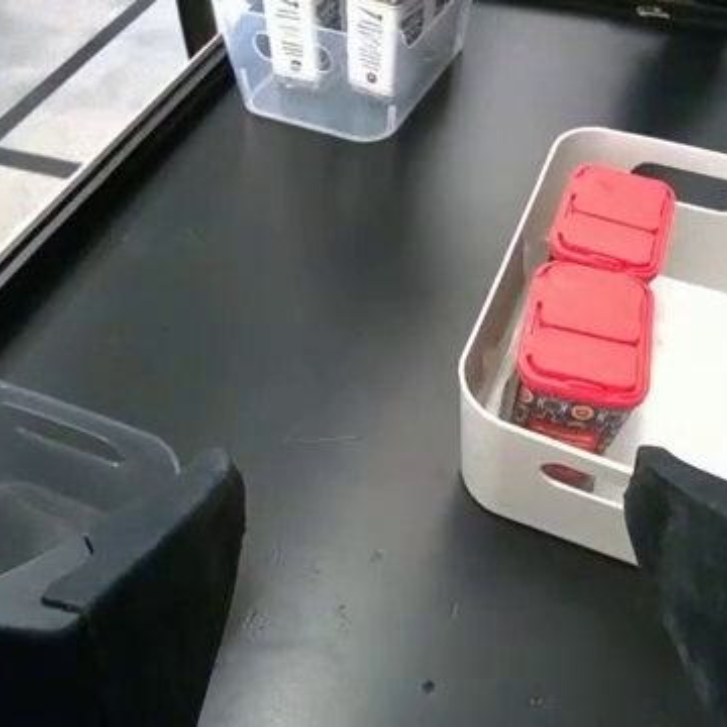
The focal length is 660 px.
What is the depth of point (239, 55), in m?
0.463
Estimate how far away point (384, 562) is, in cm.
28.5
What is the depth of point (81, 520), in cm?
29.7
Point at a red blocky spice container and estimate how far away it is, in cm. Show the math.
Position in the image: (590, 305)
Opposite edges: (520, 347), (650, 370)
Span in the image = √((650 - 520)² + (370 - 347)²) = 132 px
Real span ≈ 4.8 cm
Distance from the camera = focal length · real span / span in the image = 660 · 4.8 / 132 = 24.0 cm
